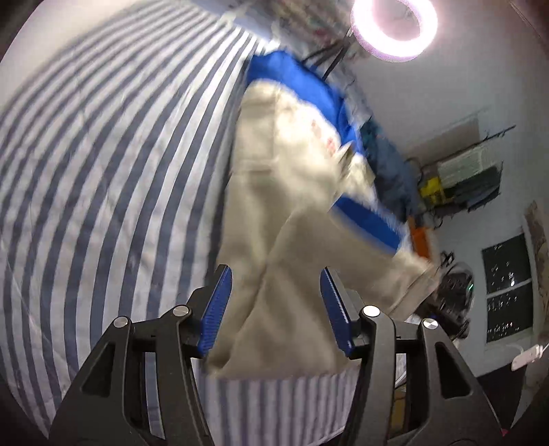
| the blue-and-white striped bedspread @ (102, 171) camera depth | 12 cm |
| the surface at (278, 44) distance to camera | 44 cm |
| depth of the surface at (415, 230) | 163 cm |
| estimated depth of the surface at (136, 100) | 15 cm |
| the surface at (358, 318) camera distance | 7 cm |
| proximity winner the surface at (273, 56) vs the surface at (440, 236) | the surface at (273, 56) |
| point-to-point distance the surface at (188, 104)–the blue-and-white striped bedspread @ (102, 171) | 12 cm |
| distance camera to the surface at (188, 104) | 19 cm |
